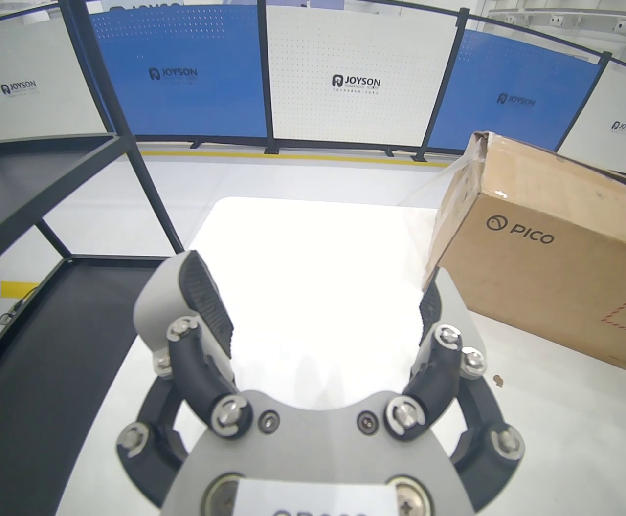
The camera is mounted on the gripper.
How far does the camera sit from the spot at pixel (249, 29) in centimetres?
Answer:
160.4 cm
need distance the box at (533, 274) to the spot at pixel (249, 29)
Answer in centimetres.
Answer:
229.9 cm
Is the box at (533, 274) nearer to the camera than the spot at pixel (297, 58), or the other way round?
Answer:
the box at (533, 274)
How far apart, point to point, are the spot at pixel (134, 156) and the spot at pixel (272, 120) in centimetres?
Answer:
191.8 cm
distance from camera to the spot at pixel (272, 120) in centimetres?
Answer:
206.8 cm
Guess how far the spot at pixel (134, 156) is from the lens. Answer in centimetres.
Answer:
45.6 cm
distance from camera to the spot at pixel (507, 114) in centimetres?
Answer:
208.5 cm
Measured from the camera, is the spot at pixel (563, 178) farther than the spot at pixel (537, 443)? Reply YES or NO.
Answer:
YES
